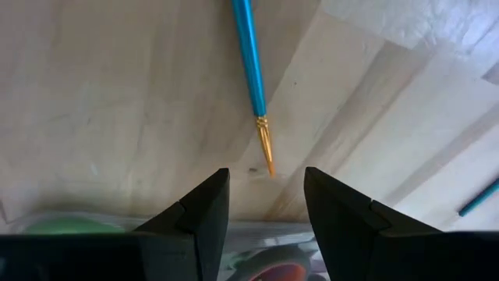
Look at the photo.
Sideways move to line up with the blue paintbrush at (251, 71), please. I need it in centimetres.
About 1 centimeter to the left, I think.

